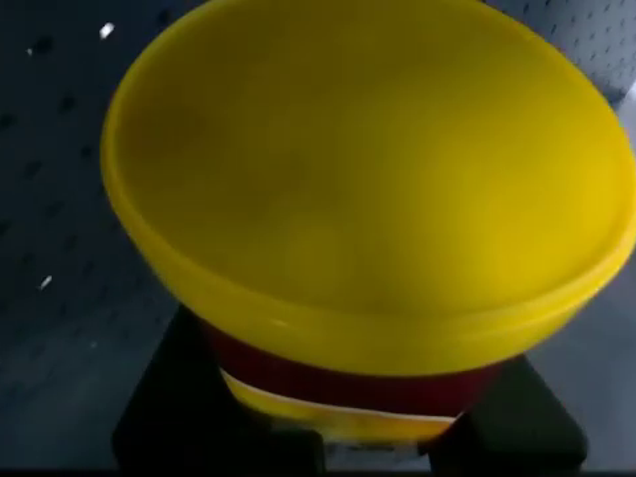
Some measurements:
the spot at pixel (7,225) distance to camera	21.8 cm
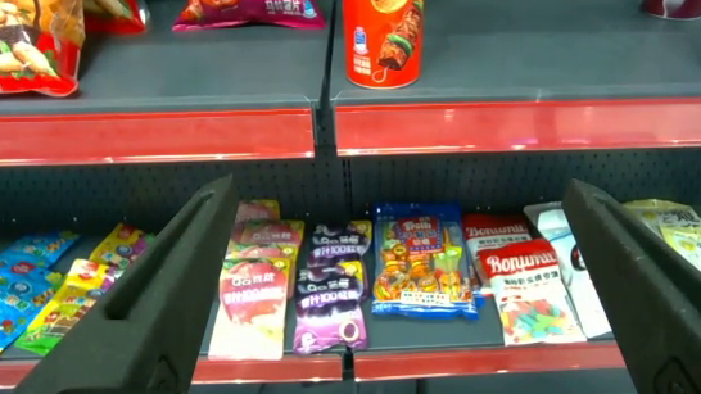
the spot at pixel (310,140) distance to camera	34.2 cm
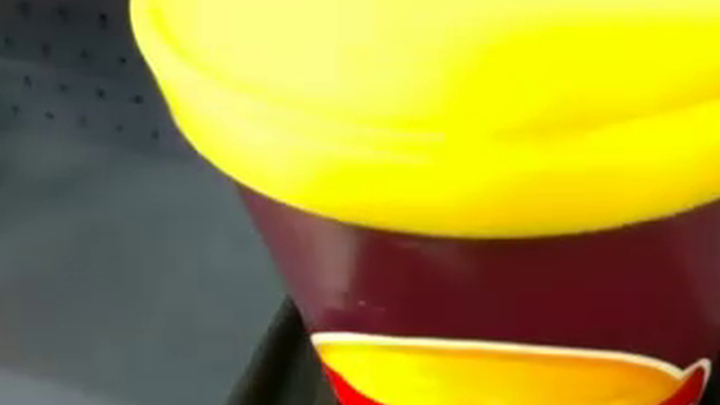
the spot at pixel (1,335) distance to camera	36.0 cm
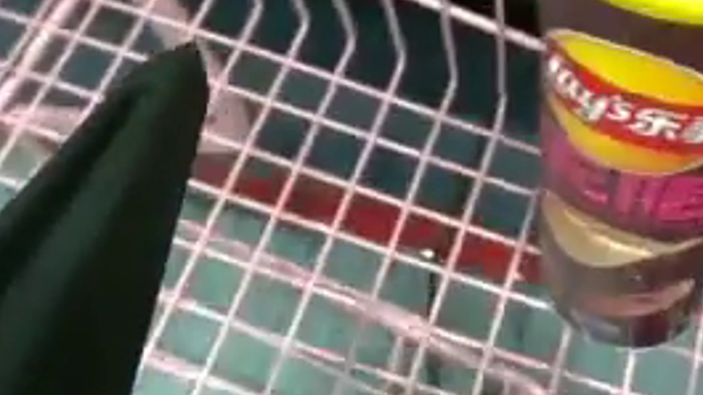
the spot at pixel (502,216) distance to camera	87.4 cm
